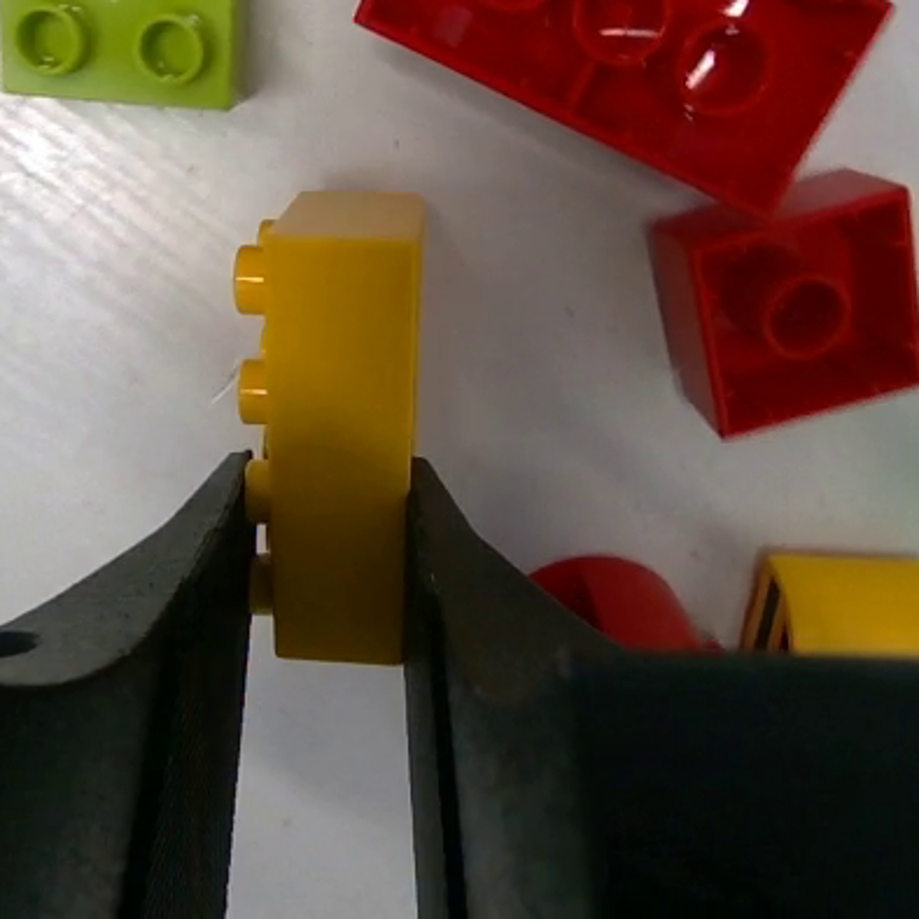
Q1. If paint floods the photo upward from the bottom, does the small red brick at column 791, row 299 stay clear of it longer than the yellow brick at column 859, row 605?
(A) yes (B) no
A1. (A)

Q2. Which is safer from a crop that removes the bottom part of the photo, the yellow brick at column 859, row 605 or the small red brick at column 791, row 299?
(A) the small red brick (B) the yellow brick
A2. (A)

